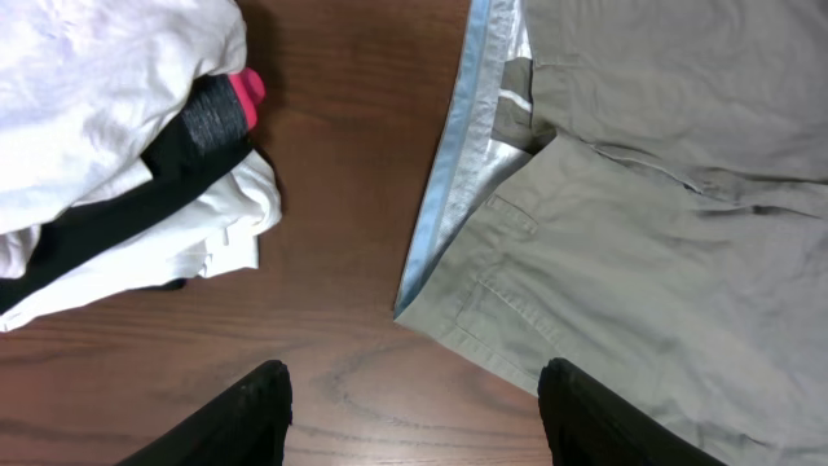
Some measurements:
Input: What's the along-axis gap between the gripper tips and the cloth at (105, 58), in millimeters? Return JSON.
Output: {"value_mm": 172}
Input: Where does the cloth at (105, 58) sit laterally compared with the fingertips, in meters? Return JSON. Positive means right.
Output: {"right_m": -0.169}
